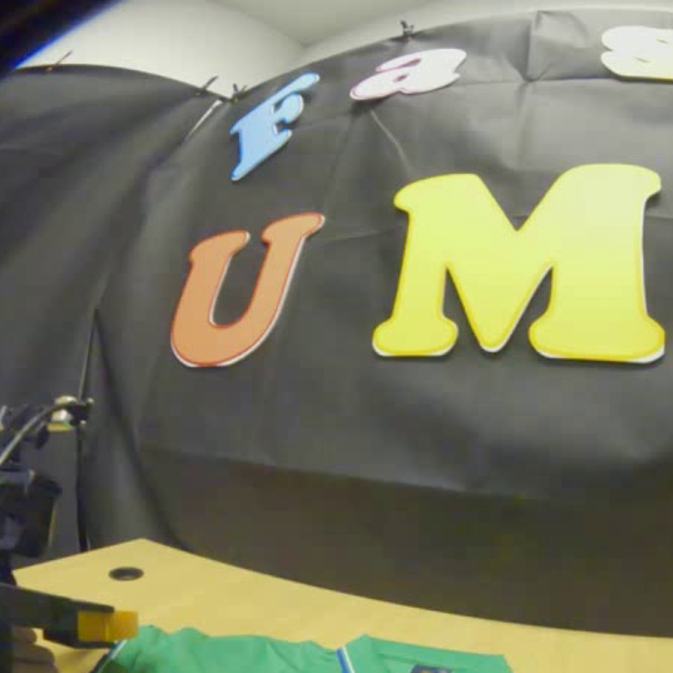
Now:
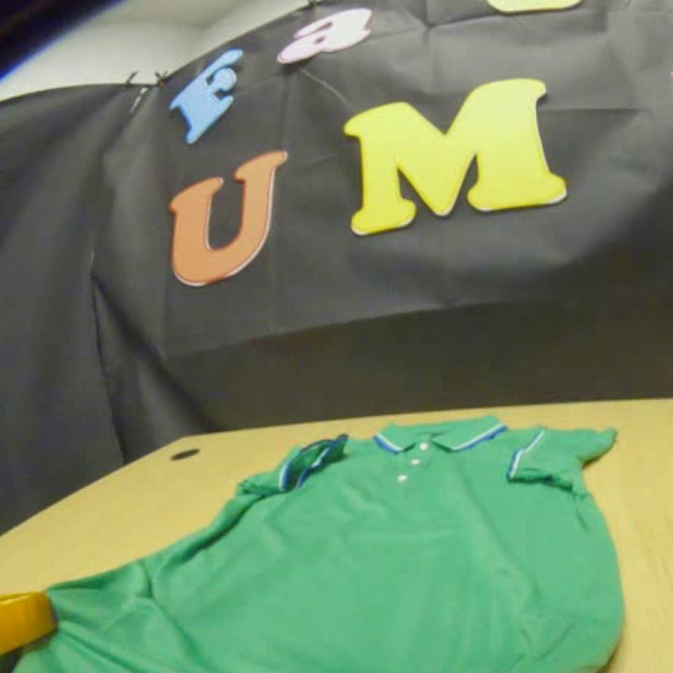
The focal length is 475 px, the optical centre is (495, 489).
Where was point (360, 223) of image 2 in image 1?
[383, 339]
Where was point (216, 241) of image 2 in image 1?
[221, 315]
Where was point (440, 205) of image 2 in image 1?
[490, 336]
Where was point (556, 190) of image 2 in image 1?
[650, 344]
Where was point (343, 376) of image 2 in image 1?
[324, 538]
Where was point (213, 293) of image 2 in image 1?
[202, 382]
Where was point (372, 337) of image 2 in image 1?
[367, 501]
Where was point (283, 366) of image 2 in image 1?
[256, 503]
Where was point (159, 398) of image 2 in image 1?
[129, 483]
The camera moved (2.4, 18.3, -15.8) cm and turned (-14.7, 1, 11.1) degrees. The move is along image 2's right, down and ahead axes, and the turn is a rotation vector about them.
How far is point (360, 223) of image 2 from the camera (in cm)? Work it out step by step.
Match in image 1: (383, 339)
Lens distortion: too large to triangulate
Estimated depth ≈ 65.2 cm
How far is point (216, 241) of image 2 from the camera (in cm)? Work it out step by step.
Match in image 1: (221, 315)
Lens distortion: too large to triangulate
Estimated depth ≈ 69.6 cm
